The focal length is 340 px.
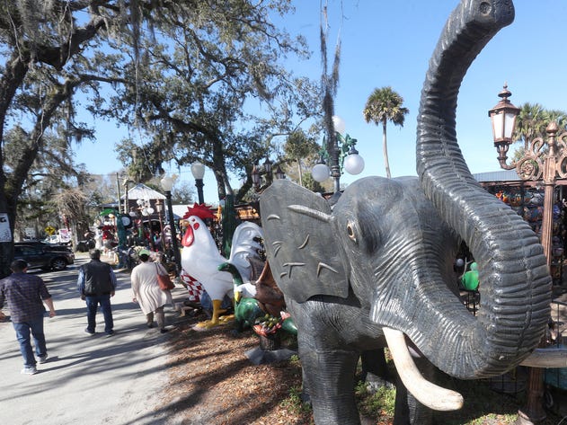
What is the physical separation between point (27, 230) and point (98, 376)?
174ft

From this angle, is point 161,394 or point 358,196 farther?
point 161,394

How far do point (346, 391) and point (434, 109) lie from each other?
181 centimetres

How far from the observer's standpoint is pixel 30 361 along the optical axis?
15.4 ft

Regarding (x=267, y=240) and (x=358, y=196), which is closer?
(x=358, y=196)

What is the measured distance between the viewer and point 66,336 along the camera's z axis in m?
6.18

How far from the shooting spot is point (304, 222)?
6.90ft

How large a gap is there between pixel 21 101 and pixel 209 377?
13.6 meters

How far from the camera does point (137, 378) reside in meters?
4.35

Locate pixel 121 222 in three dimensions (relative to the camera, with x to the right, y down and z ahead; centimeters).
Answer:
(-694, 43, 1466)

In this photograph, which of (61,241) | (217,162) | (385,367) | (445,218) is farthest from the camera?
(61,241)

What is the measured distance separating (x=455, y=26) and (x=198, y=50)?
11.8 metres

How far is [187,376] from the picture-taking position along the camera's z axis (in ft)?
14.1

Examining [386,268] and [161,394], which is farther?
[161,394]

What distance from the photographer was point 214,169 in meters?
17.2

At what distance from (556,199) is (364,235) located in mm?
10508

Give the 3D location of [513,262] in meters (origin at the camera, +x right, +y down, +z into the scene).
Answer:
(0.71, 0.16, 1.06)

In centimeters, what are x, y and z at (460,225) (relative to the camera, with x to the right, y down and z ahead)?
(66, 5, 128)

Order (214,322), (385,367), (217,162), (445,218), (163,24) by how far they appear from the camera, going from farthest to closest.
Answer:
(217,162), (163,24), (214,322), (385,367), (445,218)

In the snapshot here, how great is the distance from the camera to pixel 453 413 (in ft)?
10.4

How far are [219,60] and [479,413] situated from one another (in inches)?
503

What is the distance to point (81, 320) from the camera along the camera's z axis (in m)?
7.21

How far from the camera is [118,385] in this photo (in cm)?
421
